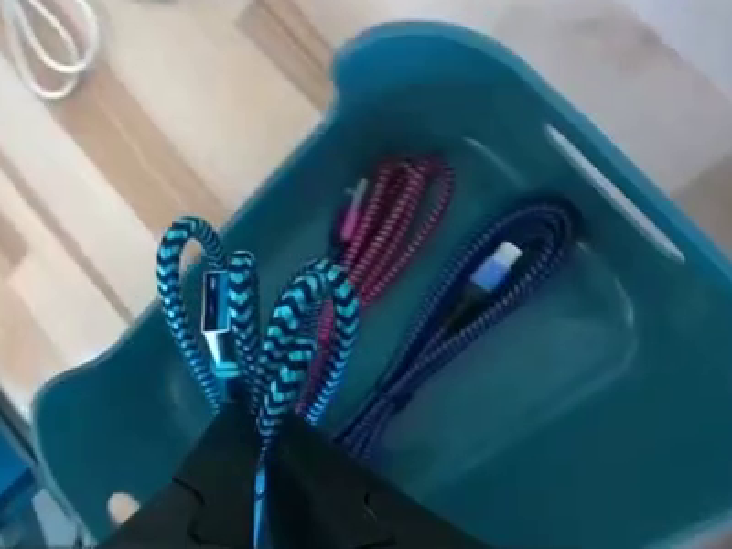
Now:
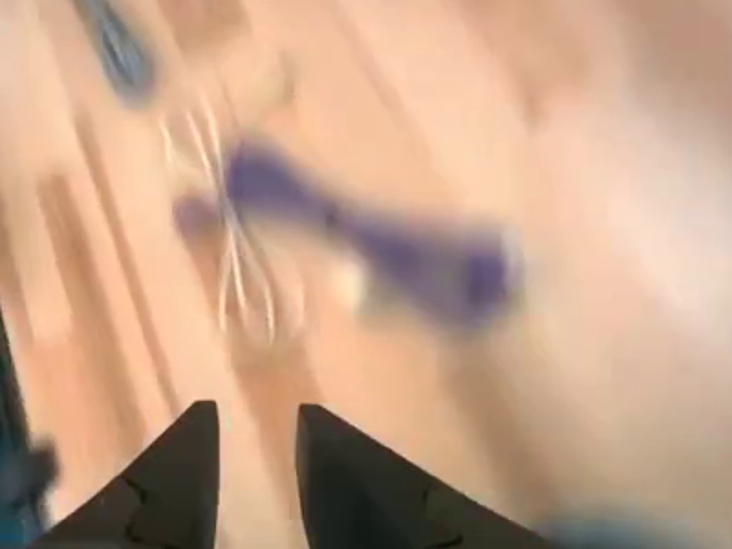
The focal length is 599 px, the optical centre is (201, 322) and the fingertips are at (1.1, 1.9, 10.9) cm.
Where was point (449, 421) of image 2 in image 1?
[258, 63]
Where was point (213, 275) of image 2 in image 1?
out of view
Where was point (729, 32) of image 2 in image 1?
out of view
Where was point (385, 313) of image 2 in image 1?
out of view
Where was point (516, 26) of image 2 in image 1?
out of view
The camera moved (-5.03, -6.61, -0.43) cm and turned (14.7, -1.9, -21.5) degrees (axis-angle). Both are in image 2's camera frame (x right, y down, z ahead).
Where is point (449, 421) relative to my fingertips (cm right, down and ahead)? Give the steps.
In image 1: (258, 63)
Lens distortion: small
Corrected for the turn = (258, 63) rotated by (-14.7, 1.9, 21.5) degrees = (331, 265)
Disparity in y = 265 - 421 = -156 px
Pixels from centre = 265 - 322 = -57 px
Depth = (focal length × move down - pixels from centre × move ahead) / disparity = (599 × (-6.61) - (-57) × (-0.43)) / (-156) = (-3959.39 - 24.51) / (-156) = -3983.9 / (-156) = 25.5 cm
Right of the camera = (x - centre x) × depth / focal length = (449 - 201) × 25.5 / 599 = 10.6 cm
Down from the camera = (y - centre y) × depth / focal length = (421 - 322) × 25.5 / 599 = 4.2 cm
From the fingertips = (right, down, depth) - fingertips = (10.6, 4.2, 25.5) - (1.1, 1.9, 10.9) = (9.5, 2.3, 14.6) cm
Between the fingers? no
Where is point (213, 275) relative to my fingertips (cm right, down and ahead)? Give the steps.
In image 1: out of view, so can't triangulate
Depth ≈ 33.2 cm
Right of the camera = (x - centre x) × depth / focal length = (213 - 201) × 33.2 / 599 = 0.7 cm
Down from the camera = (y - centre y) × depth / focal length = (275 - 322) × 33.2 / 599 = -2.6 cm
From the fingertips = (right, down, depth) - fingertips = (0.7, -2.6, 33.2) - (1.1, 1.9, 10.9) = (-0.4, -4.5, 22.3) cm
Between the fingers? no
